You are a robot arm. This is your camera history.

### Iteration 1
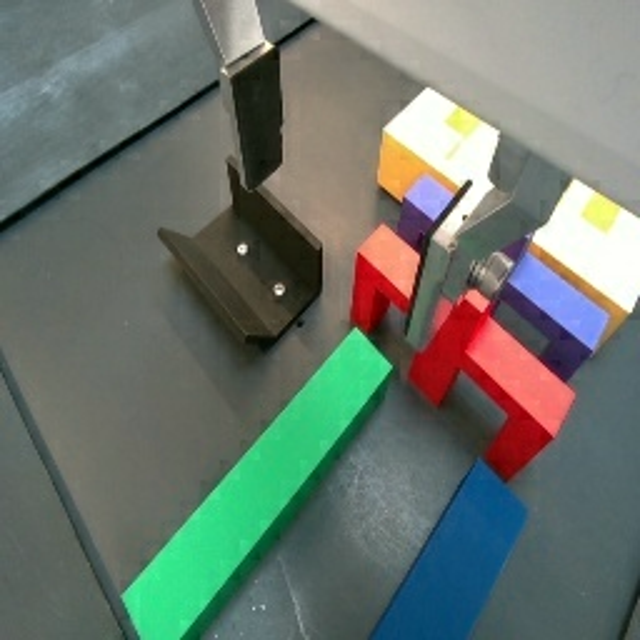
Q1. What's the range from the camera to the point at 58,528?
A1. 0.259 meters

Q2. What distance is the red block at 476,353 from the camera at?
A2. 0.253 meters


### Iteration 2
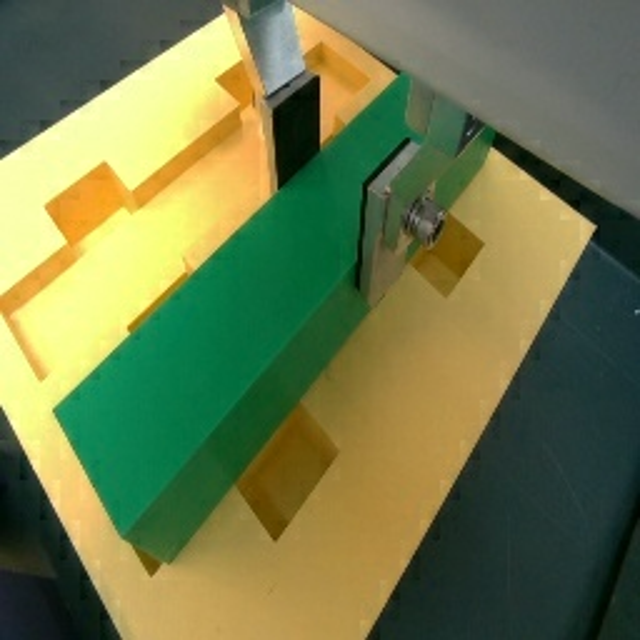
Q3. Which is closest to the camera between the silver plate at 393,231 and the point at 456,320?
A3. The silver plate at 393,231

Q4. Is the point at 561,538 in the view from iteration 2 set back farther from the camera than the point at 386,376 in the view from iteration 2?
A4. Yep

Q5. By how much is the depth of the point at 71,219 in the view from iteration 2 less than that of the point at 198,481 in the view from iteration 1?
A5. 0.090 meters

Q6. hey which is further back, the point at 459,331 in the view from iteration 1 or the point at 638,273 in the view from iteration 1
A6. The point at 638,273 in the view from iteration 1

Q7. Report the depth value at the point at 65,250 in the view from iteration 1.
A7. 0.379 meters

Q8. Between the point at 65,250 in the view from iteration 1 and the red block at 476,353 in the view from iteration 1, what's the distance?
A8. 0.376 meters

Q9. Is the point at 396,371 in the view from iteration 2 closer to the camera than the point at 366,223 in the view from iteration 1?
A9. Yep

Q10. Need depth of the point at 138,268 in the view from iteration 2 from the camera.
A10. 0.181 meters

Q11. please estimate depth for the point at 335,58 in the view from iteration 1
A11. 0.523 meters

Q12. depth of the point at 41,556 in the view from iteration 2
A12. 0.174 meters

